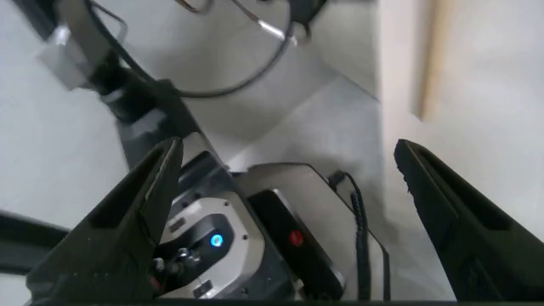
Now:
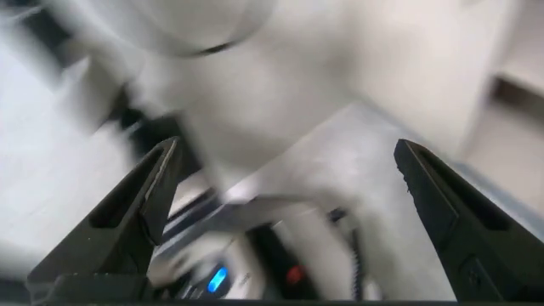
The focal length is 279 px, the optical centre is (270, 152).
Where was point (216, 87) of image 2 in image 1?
[205, 56]
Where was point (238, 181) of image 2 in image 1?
[234, 152]
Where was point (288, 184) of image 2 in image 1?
[285, 155]
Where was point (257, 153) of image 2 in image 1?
[252, 126]
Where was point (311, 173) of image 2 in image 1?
[308, 142]
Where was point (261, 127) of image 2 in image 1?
[254, 97]
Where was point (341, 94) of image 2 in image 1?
[334, 61]
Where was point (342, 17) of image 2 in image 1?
out of view
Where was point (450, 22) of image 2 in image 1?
out of view
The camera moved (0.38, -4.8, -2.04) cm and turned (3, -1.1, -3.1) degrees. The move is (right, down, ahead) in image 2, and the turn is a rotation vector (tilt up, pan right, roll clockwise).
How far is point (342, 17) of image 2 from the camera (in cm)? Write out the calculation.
Same point in image 1: out of view, so can't triangulate
Depth ≈ 72.6 cm
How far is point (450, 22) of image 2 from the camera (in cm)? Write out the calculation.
Same point in image 1: out of view, so can't triangulate
Depth ≈ 45.3 cm
